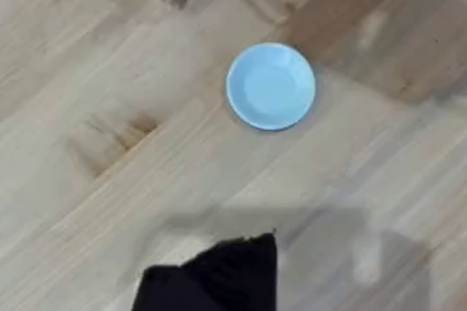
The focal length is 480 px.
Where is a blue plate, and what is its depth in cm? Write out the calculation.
Location: (271, 86)
Edges: (239, 55), (301, 117)
Apparent size = sqrt((301 - 239)^2 + (117 - 55)^2) = 88 px
Actual size ≈ 7.8 cm
Depth = focal length * actual size / apparent size = 480 * 7.8 / 88 = 42.5 cm
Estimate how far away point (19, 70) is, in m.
0.42
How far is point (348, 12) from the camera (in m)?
0.45
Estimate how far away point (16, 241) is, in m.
0.41
